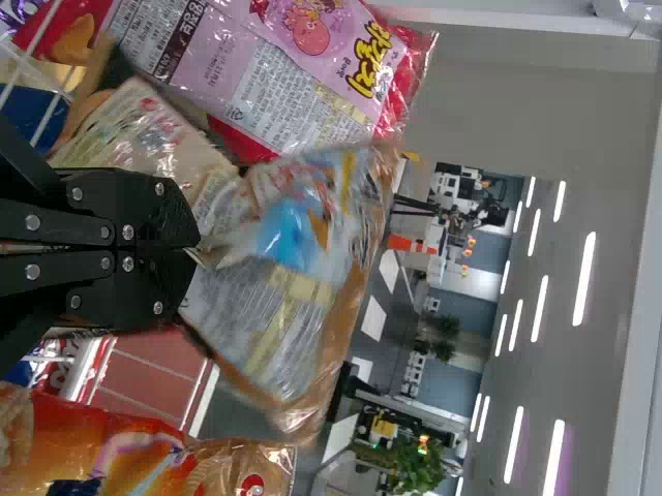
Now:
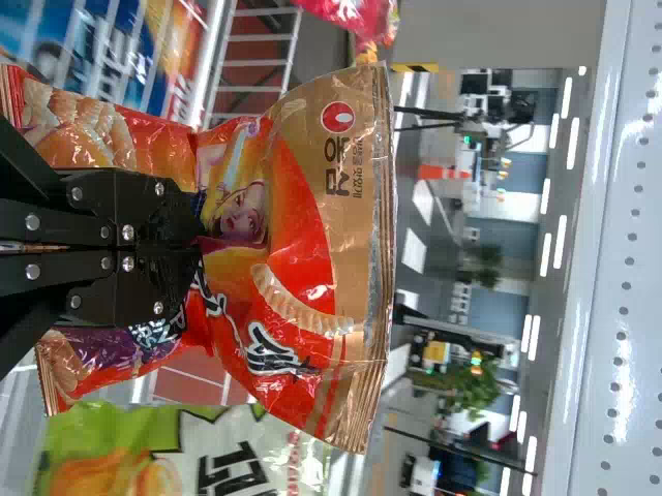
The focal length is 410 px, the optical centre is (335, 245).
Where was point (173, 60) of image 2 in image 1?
hidden
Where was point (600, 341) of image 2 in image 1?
out of view
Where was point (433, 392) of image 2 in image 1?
[376, 468]
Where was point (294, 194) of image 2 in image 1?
out of view
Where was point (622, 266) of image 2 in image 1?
out of view
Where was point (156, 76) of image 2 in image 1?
hidden
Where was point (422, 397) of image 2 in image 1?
[364, 473]
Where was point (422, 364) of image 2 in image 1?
[368, 437]
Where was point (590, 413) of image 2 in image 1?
out of view
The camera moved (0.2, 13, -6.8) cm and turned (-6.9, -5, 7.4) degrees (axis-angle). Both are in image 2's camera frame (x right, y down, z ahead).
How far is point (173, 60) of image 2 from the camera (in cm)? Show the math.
Match in image 1: hidden, so can't triangulate
Estimated depth: about 38.2 cm
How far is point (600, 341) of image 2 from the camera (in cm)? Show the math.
Match in image 1: out of view, so can't triangulate
Estimated depth: about 24.6 cm
